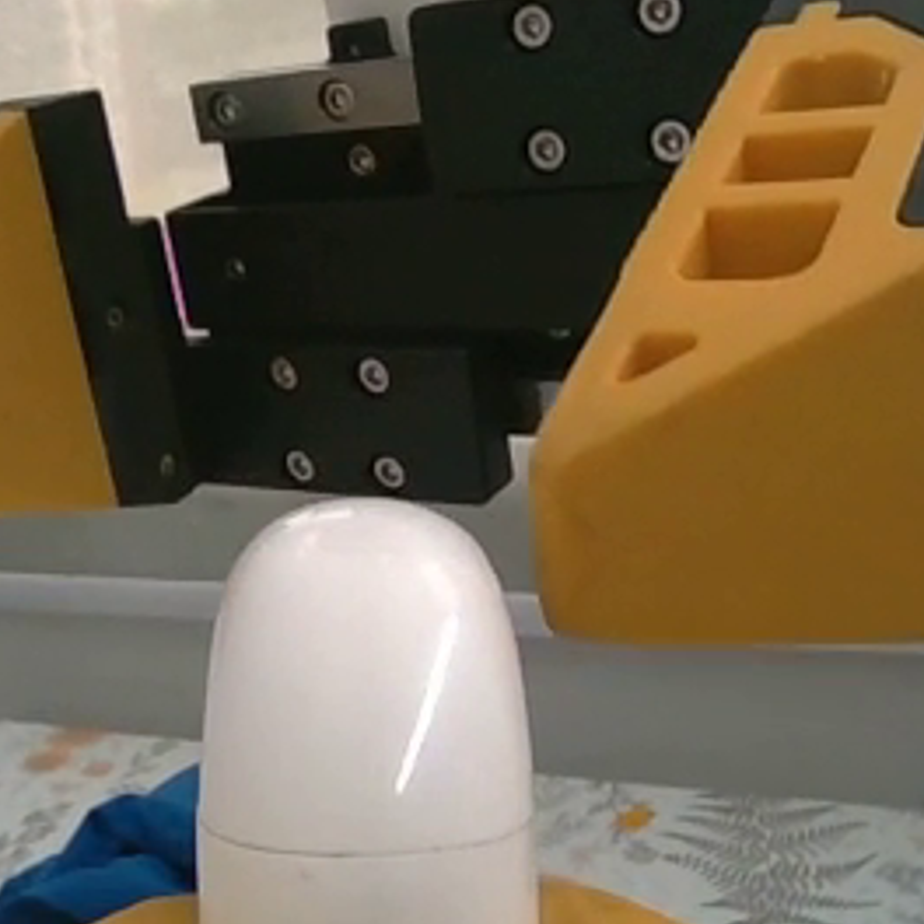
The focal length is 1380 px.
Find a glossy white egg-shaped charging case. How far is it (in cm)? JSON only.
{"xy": [365, 796], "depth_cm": 7.6}
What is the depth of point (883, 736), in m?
0.791
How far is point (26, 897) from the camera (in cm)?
59.0
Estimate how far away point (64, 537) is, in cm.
97.8
